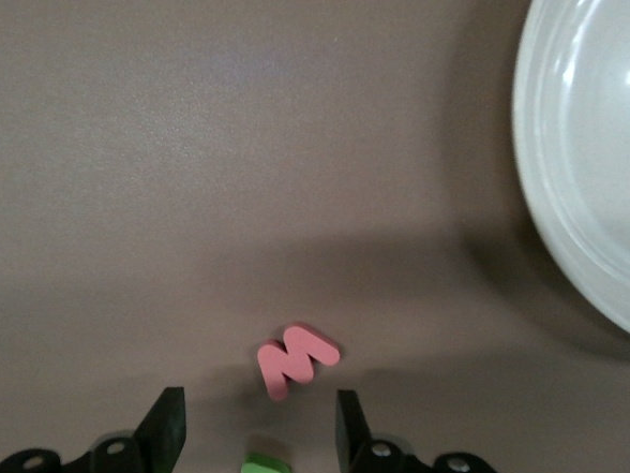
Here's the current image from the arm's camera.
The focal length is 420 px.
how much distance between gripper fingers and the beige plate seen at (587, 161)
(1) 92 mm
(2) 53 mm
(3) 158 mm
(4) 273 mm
3
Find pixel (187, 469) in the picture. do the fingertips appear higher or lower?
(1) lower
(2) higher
2
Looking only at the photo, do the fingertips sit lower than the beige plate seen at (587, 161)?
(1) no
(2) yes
2
